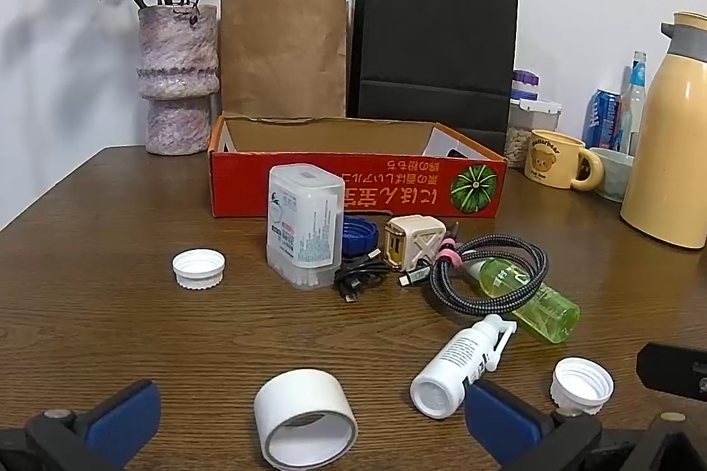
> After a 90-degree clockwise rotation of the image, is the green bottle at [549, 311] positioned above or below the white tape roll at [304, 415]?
below
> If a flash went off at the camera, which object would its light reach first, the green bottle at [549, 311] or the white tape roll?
the white tape roll
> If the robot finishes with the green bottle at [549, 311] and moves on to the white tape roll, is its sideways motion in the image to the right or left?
left
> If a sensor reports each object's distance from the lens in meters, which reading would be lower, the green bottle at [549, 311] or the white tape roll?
the white tape roll
